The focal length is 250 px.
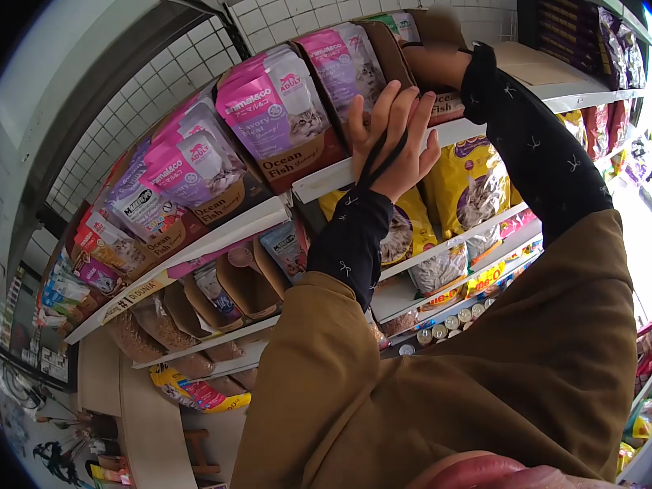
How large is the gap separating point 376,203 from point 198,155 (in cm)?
19.9

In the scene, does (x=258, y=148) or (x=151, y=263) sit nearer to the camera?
(x=258, y=148)

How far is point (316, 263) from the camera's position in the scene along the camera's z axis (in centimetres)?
30.0

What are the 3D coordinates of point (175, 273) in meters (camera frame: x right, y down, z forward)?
(-0.232, 0.042, 0.335)

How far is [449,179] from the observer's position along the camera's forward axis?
0.41 m

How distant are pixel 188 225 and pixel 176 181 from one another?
0.08 m

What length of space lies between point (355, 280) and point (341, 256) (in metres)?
0.03

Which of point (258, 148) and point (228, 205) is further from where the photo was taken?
point (228, 205)

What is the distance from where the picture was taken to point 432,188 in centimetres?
45.6

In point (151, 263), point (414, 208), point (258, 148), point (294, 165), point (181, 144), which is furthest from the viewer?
point (414, 208)

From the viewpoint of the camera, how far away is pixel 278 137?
0.24 m

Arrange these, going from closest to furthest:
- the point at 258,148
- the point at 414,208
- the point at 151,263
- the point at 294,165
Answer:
the point at 258,148 → the point at 294,165 → the point at 151,263 → the point at 414,208

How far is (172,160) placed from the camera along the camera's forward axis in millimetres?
202

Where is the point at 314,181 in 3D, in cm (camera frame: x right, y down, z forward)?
(-1.5, -7.7, 30.4)

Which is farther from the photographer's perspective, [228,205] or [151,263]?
[151,263]

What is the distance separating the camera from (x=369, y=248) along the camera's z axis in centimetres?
28.8

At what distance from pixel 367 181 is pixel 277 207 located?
0.374 ft

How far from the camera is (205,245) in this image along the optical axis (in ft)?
1.04

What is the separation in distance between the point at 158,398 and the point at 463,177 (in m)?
1.62

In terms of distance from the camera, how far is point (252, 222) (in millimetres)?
312

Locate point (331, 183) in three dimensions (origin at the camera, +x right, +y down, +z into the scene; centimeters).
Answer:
(0.7, -7.6, 31.3)

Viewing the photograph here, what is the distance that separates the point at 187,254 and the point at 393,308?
2.128 feet

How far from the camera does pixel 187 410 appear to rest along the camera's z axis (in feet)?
3.49
